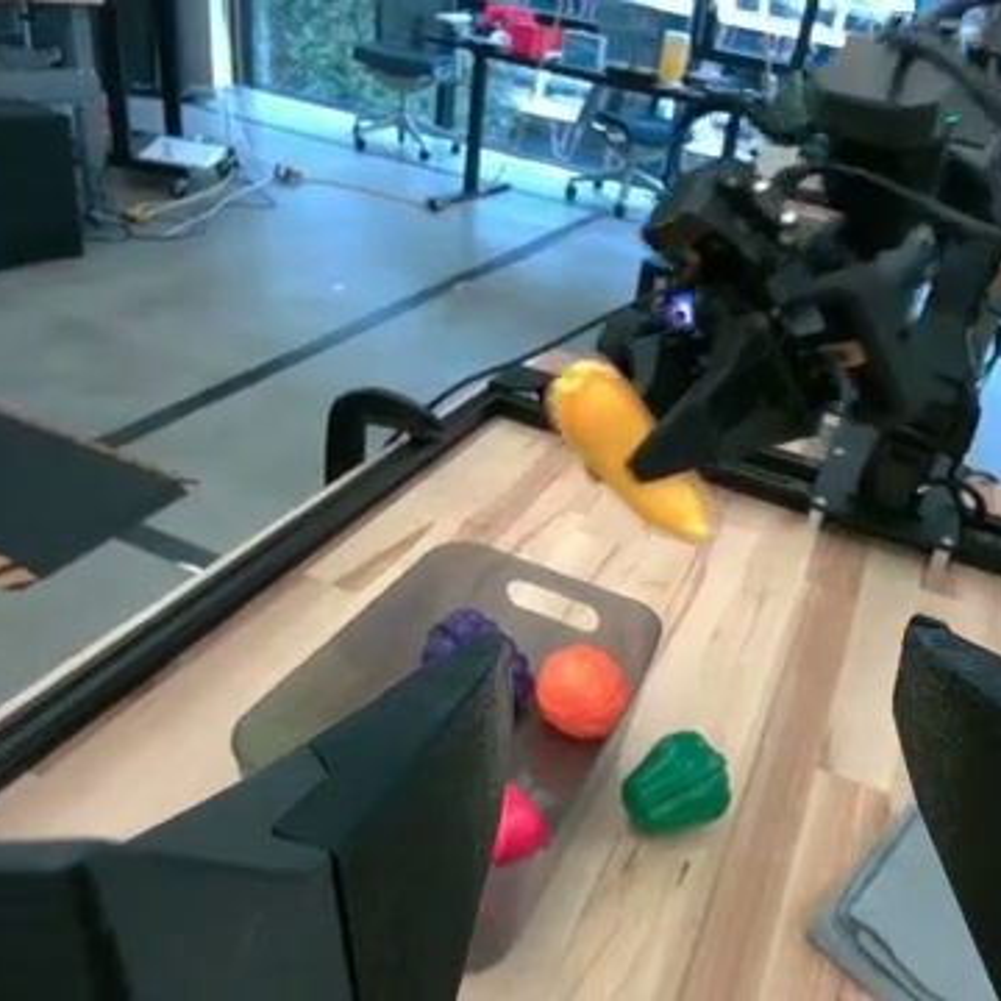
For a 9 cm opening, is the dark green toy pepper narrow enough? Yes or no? Yes
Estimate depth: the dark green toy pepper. 44.7 cm
